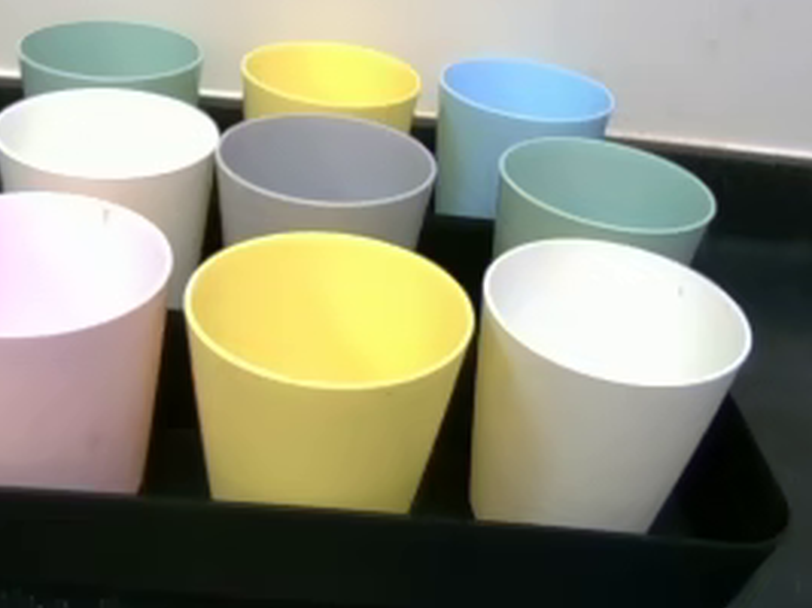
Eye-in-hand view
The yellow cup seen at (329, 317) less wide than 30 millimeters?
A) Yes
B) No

B)

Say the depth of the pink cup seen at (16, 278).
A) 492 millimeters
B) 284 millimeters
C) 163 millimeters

B)

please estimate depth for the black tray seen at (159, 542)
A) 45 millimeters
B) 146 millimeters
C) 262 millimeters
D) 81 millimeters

C)

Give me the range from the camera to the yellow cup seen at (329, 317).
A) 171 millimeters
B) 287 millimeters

B)

